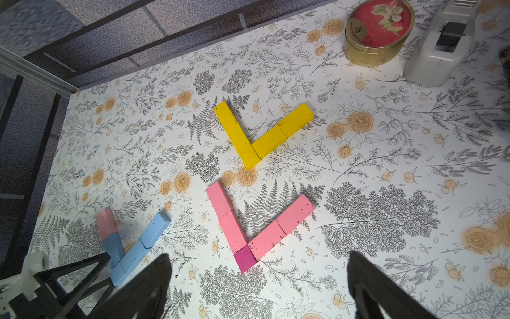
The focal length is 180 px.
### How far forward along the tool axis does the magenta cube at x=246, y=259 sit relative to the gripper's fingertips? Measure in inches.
Estimated 5.1 inches.

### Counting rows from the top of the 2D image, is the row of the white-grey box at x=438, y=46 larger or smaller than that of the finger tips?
The row number is smaller for the white-grey box at x=438, y=46.

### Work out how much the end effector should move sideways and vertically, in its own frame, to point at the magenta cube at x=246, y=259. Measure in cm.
To center the magenta cube at x=246, y=259 on the tool axis, the gripper moves 2.0 centimeters to the left and 17.6 centimeters down.

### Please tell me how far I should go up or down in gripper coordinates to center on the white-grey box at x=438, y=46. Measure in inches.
In the tool frame, the vertical correction needed to align with the white-grey box at x=438, y=46 is 4.3 inches up.

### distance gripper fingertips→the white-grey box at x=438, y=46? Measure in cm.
37.0 centimeters away.

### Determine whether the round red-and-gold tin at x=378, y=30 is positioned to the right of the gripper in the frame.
yep

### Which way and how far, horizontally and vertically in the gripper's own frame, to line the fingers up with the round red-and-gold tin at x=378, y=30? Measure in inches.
You'd move 7.8 inches to the right and 5.4 inches up.

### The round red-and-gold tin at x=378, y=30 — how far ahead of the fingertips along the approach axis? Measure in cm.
Estimated 29.5 centimeters.

